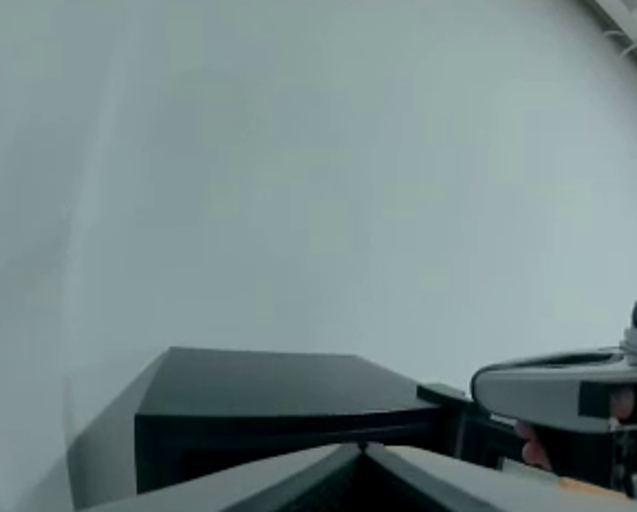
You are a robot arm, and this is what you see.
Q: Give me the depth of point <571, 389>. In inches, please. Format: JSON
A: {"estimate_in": 5.4}
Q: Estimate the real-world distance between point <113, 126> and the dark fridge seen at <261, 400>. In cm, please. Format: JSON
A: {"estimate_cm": 55.4}
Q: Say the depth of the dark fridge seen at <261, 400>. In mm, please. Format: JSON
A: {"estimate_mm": 337}
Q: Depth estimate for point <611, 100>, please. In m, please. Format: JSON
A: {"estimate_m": 1.190}
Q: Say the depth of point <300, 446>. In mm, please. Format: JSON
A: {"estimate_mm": 301}
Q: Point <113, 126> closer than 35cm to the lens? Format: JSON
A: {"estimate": false}
